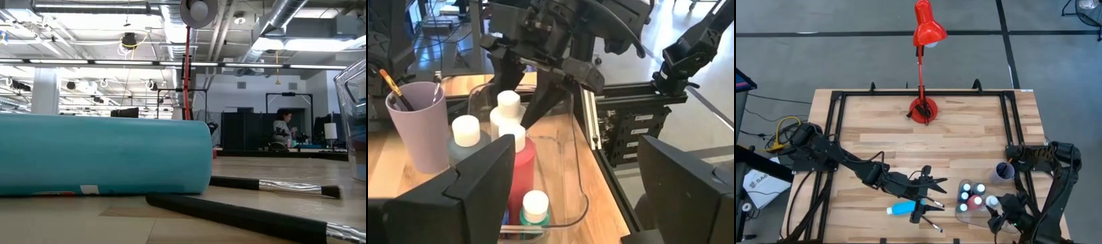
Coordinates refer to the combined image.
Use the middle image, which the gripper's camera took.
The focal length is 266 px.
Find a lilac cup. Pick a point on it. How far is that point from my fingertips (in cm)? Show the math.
Where the fingertips would meet: pixel (577, 145), depth ≈ 11.0 cm
Lilac cup: pixel (420, 126), depth ≈ 36.5 cm
Ahead = object depth − fingertip depth = 36.5 − 11.0 = 25.5 cm
Right of the fingertips ≈ -19.3 cm
Down from the fingertips ≈ 1.9 cm
Straight-line distance = √(ahead² + right² + down²) = √(25.5² + (-19.3)² + 1.9²) = 32.0 cm
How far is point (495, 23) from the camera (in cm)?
28.9
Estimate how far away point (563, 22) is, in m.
0.32
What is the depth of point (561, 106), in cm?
56.5
